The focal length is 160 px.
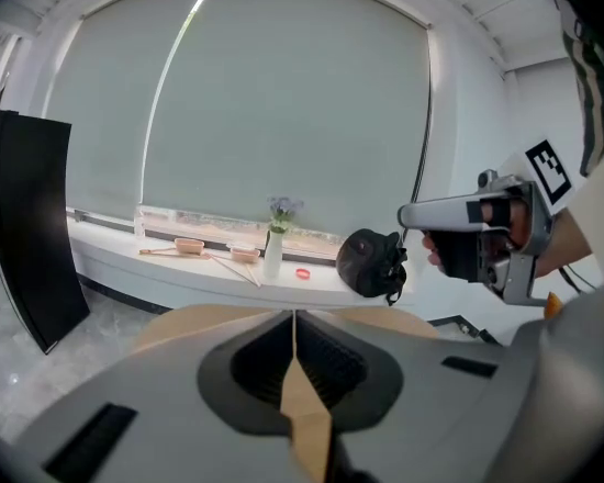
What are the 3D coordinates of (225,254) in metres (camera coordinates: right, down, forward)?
(-0.460, 0.080, 0.941)

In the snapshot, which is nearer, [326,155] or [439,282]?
[326,155]

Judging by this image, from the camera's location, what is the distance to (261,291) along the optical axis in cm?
77.2

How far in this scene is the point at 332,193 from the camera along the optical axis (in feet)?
2.99

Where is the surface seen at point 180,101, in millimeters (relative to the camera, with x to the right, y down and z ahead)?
(-655, -761, 589)

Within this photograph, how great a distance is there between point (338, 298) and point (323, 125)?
3.067 ft

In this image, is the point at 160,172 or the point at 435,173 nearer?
the point at 160,172

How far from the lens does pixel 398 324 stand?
55.8 centimetres

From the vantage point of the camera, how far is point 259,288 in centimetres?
76.3

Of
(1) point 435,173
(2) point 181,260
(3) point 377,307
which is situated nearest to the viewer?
(3) point 377,307

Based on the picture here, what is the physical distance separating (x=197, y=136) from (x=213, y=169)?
20.9cm

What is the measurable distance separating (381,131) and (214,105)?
3.177 feet

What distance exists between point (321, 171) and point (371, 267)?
56.9cm

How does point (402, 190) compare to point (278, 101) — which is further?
point (402, 190)

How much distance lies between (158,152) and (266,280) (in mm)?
934

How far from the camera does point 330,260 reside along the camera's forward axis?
1.11 meters

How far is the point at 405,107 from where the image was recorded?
805 millimetres

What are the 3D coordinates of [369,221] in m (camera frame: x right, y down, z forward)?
(0.432, -0.127, 1.015)

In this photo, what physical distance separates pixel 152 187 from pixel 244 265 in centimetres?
71.1

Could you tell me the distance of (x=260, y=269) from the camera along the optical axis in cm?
88.6

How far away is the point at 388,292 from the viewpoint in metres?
0.87

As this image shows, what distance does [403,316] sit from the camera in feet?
1.99

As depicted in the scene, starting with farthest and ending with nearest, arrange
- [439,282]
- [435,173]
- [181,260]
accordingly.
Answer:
[439,282], [435,173], [181,260]
